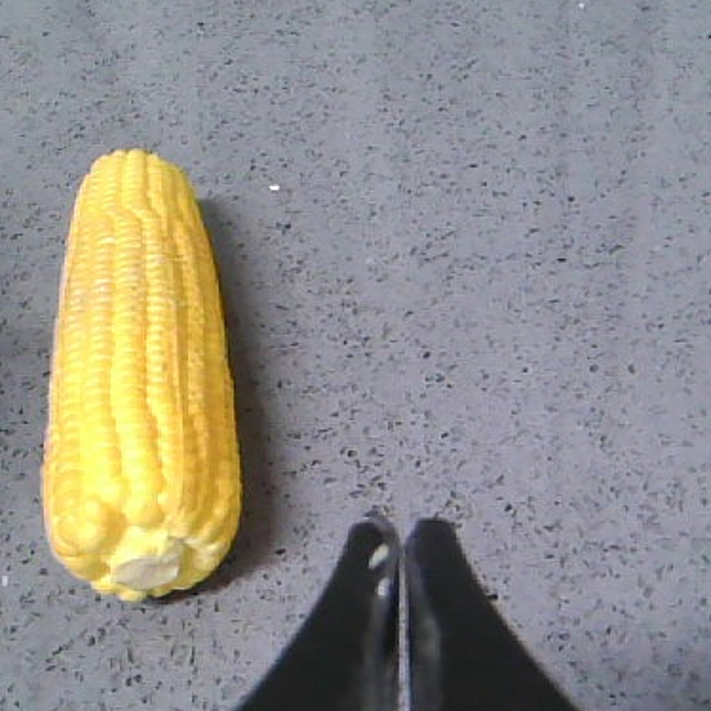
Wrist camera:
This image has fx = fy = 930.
how much left or right till im lined up with the corn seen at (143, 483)
I need it in centimetres.
6.1 centimeters left

What is the projected distance from the fingertips to the corn along the approach direction (centimetres)?
About 10.2 centimeters

